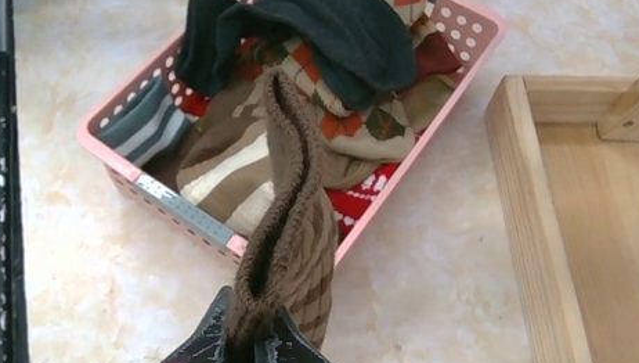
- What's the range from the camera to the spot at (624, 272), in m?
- approx. 0.484 m
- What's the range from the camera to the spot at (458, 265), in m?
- approx. 0.480 m
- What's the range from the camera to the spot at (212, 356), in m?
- approx. 0.096 m
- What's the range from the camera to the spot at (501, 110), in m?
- approx. 0.519 m
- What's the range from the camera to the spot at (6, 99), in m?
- approx. 0.527 m
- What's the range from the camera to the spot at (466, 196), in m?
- approx. 0.513 m
